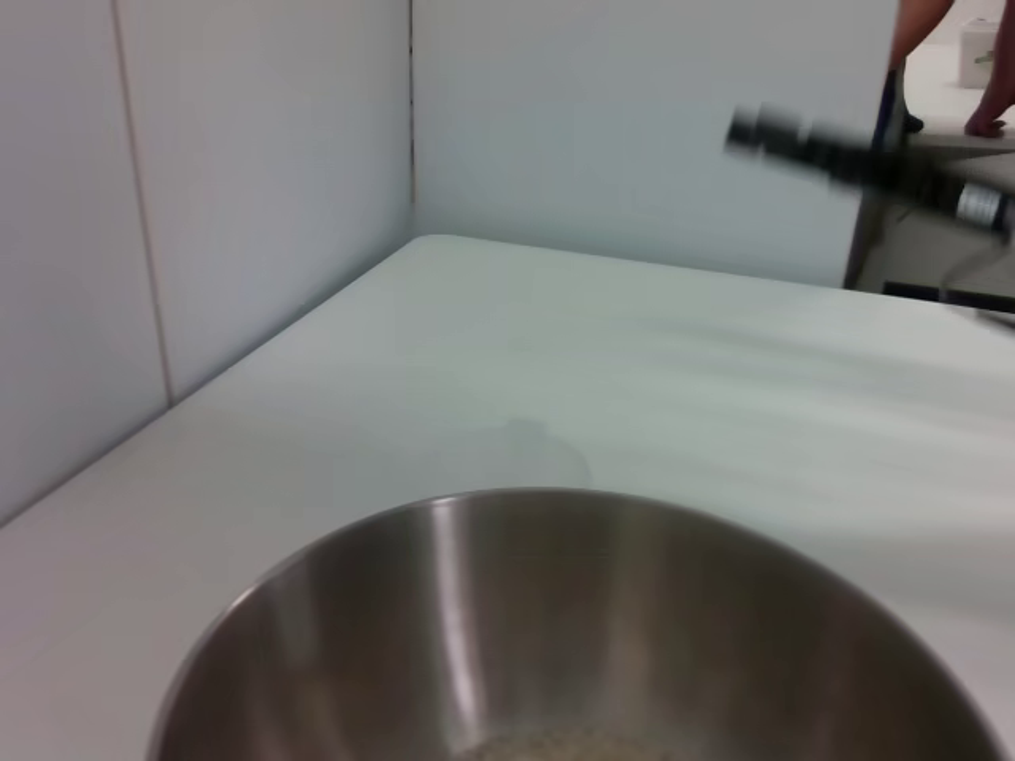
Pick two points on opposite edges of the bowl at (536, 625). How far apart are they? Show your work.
Physical span: about 19.8 cm
Edge pixels: (213, 625), (900, 625)
Span in the image = 900 - 213 = 687 px
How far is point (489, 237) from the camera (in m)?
0.910
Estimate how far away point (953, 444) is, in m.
0.573
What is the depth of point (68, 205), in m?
0.484
